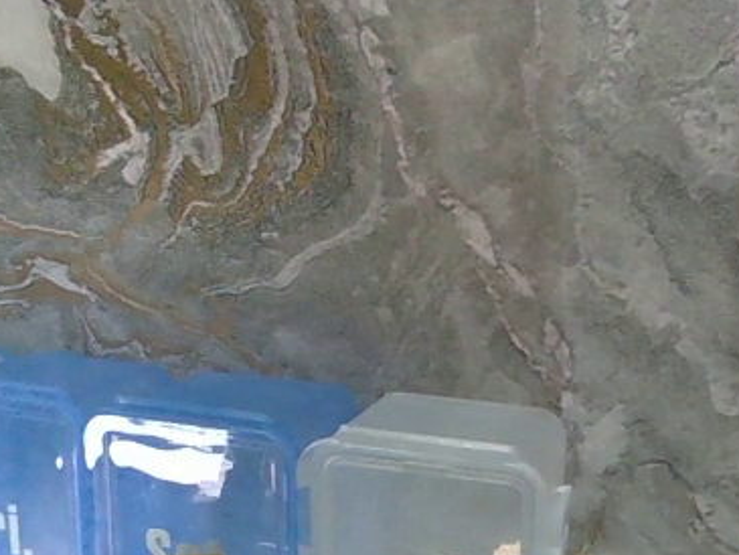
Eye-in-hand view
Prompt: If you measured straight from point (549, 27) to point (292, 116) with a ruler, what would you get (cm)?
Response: 3.7 centimeters

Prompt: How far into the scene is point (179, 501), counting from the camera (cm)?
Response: 9.7 centimeters

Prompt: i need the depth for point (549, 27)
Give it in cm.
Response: 9.6 centimeters

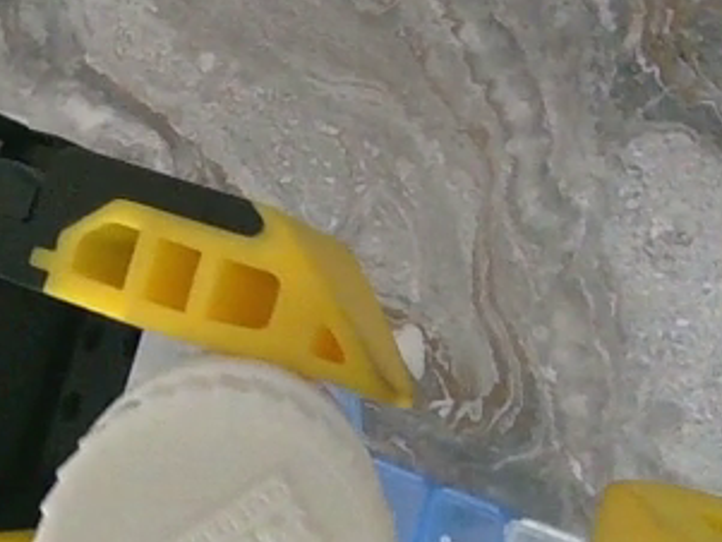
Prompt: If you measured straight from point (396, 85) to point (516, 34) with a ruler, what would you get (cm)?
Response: 5.4 centimeters

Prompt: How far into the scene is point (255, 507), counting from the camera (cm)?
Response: 10.7 centimeters

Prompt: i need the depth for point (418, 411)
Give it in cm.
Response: 38.4 centimeters

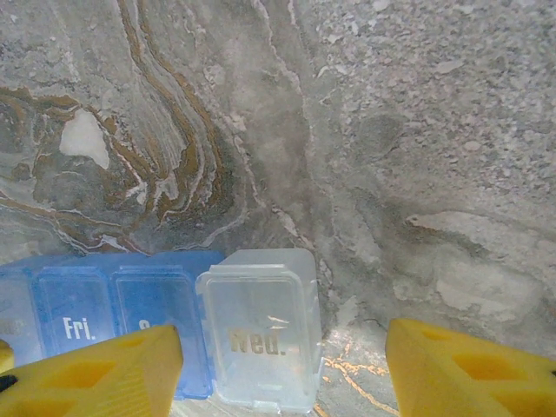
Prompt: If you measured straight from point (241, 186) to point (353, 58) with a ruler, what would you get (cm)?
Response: 4.8 centimeters

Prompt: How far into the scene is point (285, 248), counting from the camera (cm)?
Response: 10.4 centimeters

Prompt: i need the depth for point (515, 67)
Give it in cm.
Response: 8.0 centimeters

